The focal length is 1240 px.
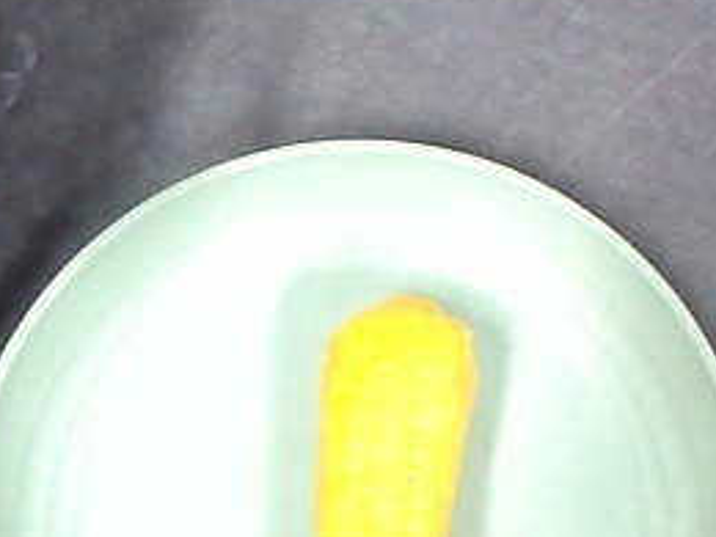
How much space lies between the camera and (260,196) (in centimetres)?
34.0

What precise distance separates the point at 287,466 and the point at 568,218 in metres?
0.100

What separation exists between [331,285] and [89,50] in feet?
0.340

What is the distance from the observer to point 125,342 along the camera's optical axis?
13.31 inches

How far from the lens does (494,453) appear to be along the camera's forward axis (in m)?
0.331

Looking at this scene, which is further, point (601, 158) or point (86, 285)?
point (601, 158)

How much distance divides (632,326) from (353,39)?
0.395 ft

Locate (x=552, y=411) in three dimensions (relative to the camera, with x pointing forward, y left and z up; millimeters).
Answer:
(334, -53, -39)

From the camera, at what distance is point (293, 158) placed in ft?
1.105

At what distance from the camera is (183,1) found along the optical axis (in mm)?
382

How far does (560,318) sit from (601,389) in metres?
0.022

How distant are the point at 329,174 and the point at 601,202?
0.263 feet

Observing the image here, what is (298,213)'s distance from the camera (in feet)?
1.124

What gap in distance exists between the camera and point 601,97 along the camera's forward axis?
1.208ft

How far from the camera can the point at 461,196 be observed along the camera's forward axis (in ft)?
1.109

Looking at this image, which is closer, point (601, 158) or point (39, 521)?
point (39, 521)

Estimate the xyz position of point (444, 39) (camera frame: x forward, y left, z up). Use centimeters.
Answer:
(37.6, -2.6, 6.7)

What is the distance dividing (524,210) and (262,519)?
0.356 ft

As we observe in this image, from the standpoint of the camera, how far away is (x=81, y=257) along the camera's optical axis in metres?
0.329

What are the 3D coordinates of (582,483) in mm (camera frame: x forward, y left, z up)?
(327, -60, -57)
